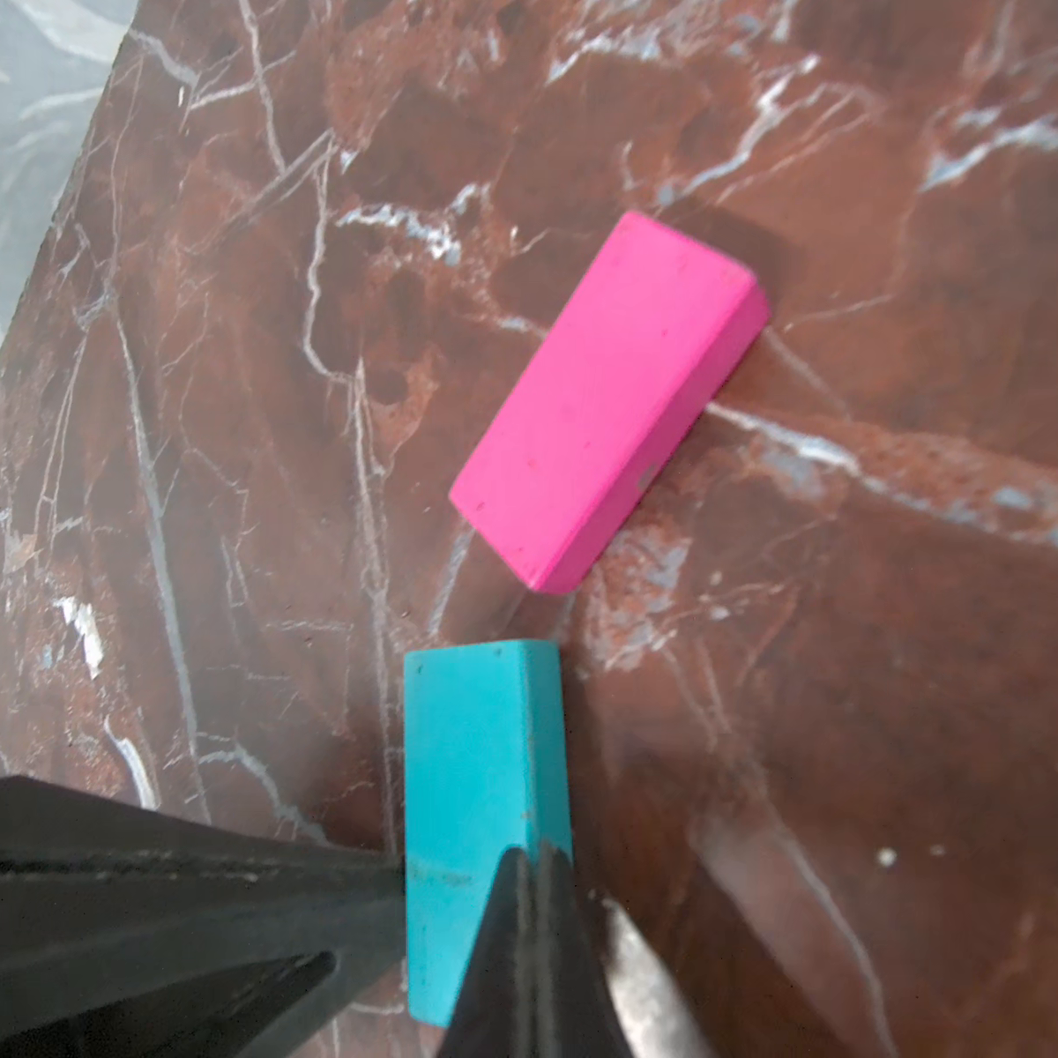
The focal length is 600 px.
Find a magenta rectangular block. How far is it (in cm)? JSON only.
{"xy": [663, 317], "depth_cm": 10.0}
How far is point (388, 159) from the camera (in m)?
0.171
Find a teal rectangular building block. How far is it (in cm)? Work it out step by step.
Location: (480, 725)
Edges: (406, 834), (570, 832)
Apparent size = √((570 - 406)² + (834 - 832)²) = 164 px
True size ≈ 3.1 cm
Distance = focal length · true size / apparent size = 600 · 3.1 / 164 = 11.3 cm
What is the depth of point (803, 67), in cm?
10.8
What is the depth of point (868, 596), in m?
0.090
